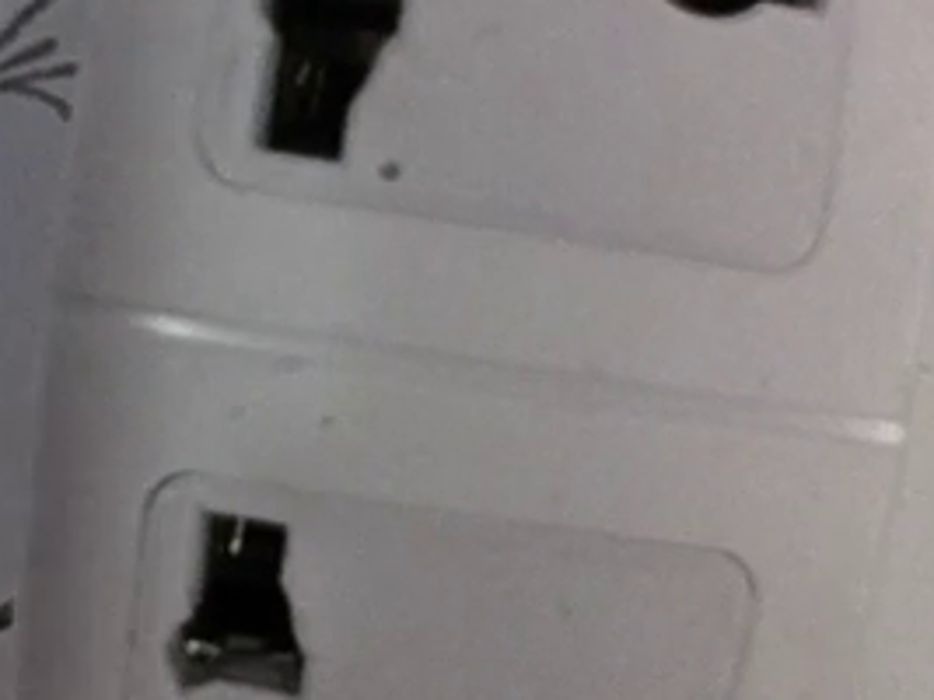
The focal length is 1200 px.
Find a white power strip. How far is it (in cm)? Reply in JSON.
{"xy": [526, 29], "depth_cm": 6.1}
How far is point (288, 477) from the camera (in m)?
0.063
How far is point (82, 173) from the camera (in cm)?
6.2
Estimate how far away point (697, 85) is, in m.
0.062
